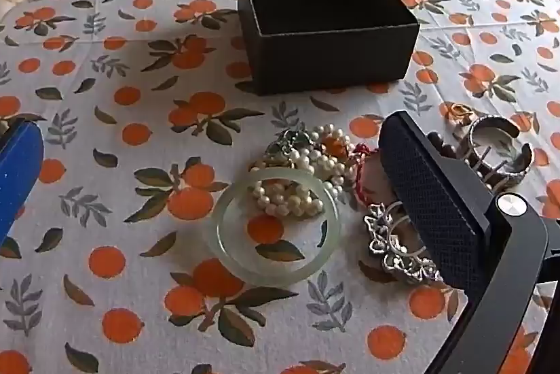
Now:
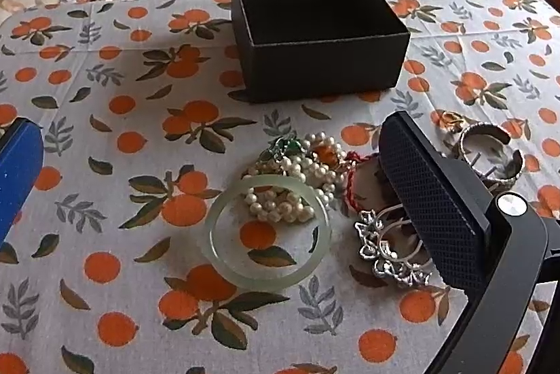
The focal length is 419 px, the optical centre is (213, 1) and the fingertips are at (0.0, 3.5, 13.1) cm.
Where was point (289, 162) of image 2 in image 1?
[297, 154]
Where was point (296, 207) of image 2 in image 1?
[305, 201]
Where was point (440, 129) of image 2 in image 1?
[449, 122]
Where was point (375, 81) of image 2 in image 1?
[383, 72]
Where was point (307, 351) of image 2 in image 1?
[316, 348]
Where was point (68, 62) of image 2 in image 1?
[72, 53]
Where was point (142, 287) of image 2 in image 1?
[147, 282]
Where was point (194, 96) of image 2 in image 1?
[200, 88]
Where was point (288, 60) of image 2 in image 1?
[295, 50]
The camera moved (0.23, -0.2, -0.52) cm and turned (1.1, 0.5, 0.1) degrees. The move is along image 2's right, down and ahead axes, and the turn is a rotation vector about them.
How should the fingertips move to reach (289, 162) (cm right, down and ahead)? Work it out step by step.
Match in image 1: (297, 154)
Lens distortion: too large to triangulate
Estimated depth ≈ 25.1 cm
Right of the camera ≈ 4.9 cm
Down from the camera ≈ 10.3 cm
Offset = (right, down, depth) - fingertips = (4.9, 10.3, 25.1) - (0.0, 3.5, 13.1) = (4.9, 6.8, 12.0) cm
Between the fingers? no
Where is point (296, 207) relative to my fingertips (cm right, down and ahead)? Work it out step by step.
Match in image 1: (305, 201)
Lens distortion: too large to triangulate
Estimated depth ≈ 22.1 cm
Right of the camera ≈ 4.9 cm
Down from the camera ≈ 12.1 cm
Offset = (right, down, depth) - fingertips = (4.9, 12.1, 22.1) - (0.0, 3.5, 13.1) = (4.9, 8.6, 9.0) cm
Between the fingers? no
